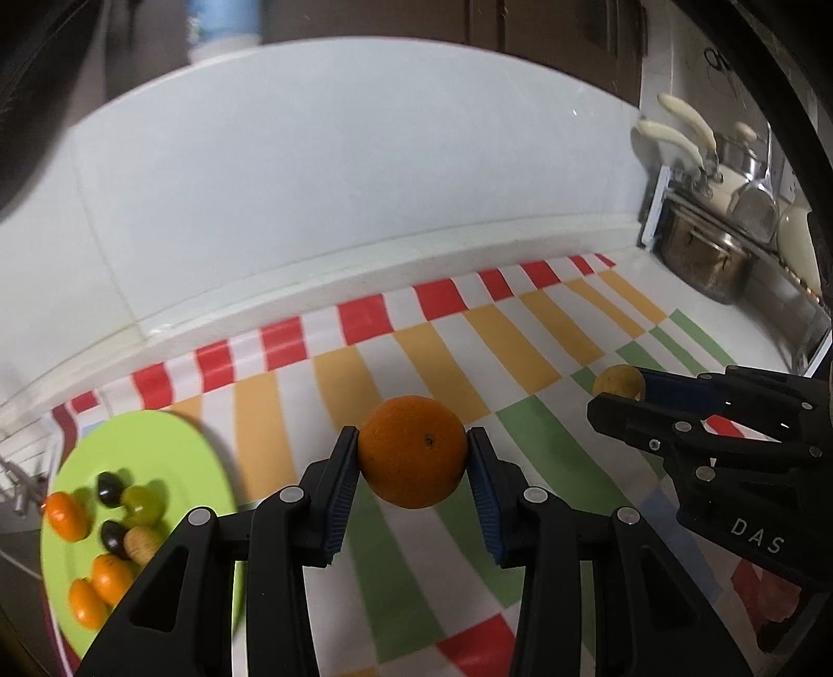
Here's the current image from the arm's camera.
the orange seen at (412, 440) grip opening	3.5 cm.
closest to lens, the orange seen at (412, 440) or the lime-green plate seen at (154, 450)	The orange.
